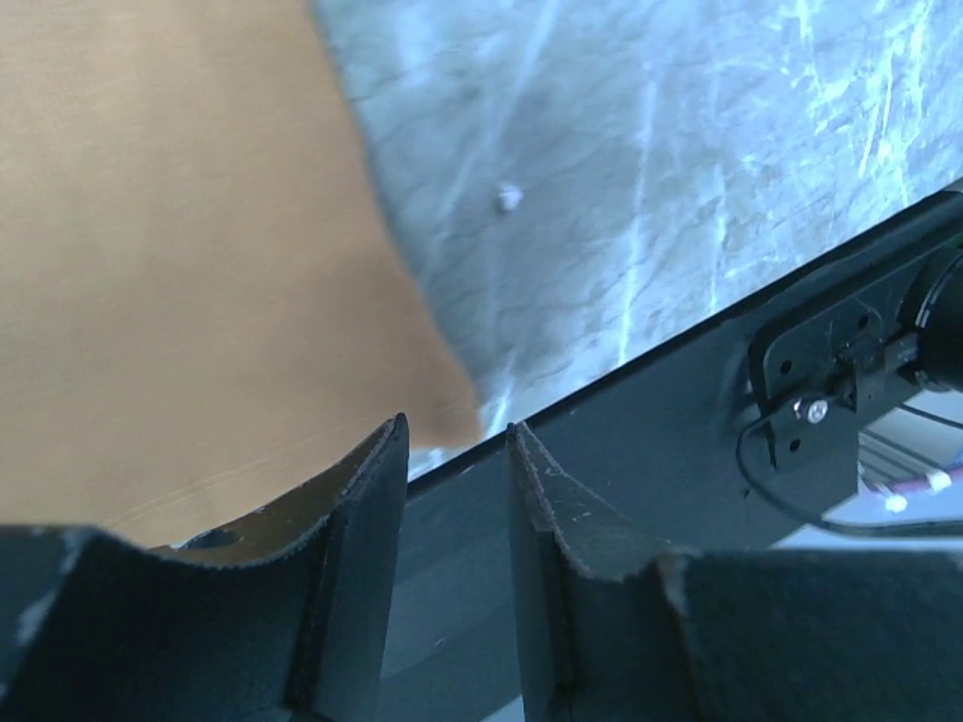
**Find: distance between gripper tips and the tan cloth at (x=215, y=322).**
Approx. 7.2 cm

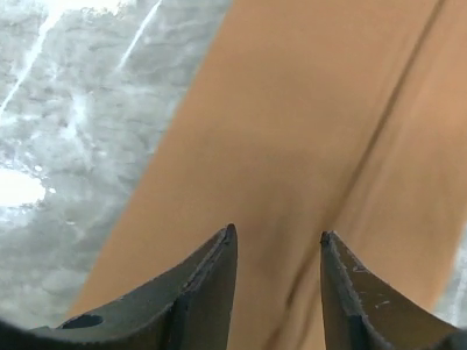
**Find: distance between gripper tips and the tan cloth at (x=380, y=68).**
Approx. 12.7 cm

